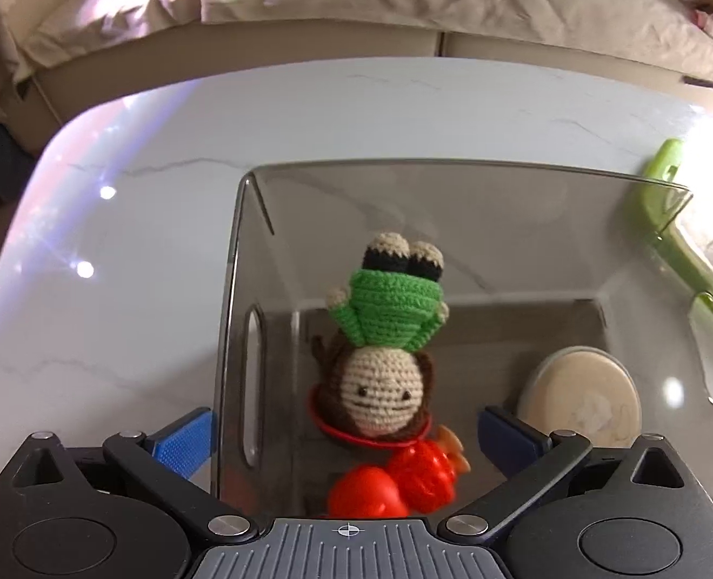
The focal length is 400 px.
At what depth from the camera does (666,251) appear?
0.332 metres

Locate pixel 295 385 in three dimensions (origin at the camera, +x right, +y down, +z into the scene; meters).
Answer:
(-0.044, 0.069, 0.285)

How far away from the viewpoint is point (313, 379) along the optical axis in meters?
0.289

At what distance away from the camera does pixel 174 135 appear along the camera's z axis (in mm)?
418

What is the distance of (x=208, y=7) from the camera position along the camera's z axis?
662 millimetres

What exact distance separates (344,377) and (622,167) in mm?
425

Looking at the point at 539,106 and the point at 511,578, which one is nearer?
the point at 511,578

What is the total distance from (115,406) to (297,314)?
0.563 feet

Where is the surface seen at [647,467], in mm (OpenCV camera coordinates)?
(72, 42, 73)

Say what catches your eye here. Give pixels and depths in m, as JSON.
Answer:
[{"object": "beige sofa", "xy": [346, 2], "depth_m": 0.706}]

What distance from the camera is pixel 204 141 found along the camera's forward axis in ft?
1.342

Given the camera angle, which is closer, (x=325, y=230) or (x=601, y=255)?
(x=325, y=230)

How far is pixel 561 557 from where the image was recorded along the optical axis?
0.048m

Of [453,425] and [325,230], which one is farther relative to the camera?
[453,425]

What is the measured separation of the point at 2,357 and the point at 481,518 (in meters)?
0.454

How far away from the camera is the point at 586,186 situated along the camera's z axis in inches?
7.72

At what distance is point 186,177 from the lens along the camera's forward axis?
1.264ft

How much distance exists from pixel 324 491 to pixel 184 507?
21.2cm
